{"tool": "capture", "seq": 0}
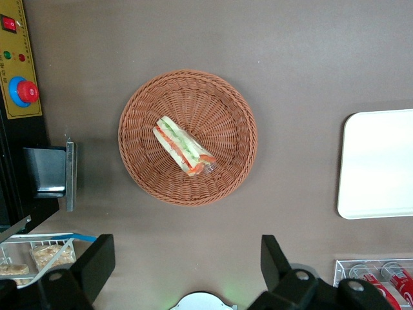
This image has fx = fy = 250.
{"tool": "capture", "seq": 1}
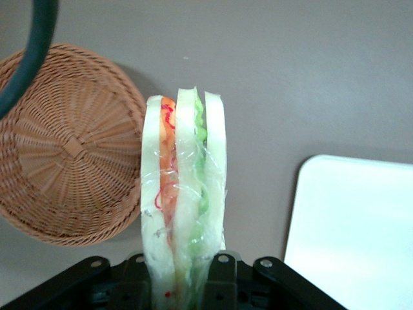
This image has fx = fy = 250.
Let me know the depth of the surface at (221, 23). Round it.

36 centimeters.

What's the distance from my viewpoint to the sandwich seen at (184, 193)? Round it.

12 centimeters.

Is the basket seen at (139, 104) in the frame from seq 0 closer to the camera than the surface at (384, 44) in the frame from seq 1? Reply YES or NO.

NO.

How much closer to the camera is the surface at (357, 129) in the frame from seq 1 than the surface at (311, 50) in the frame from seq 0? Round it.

16 centimeters.

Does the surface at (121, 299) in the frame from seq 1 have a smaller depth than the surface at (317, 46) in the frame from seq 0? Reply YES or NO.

YES.

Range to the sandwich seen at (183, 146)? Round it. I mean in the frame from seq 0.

49 centimeters.

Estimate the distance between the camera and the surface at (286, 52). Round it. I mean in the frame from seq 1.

36 centimeters.

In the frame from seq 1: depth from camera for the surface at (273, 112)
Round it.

37 centimeters.

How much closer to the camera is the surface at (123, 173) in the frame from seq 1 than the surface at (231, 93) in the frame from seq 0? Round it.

10 centimeters.

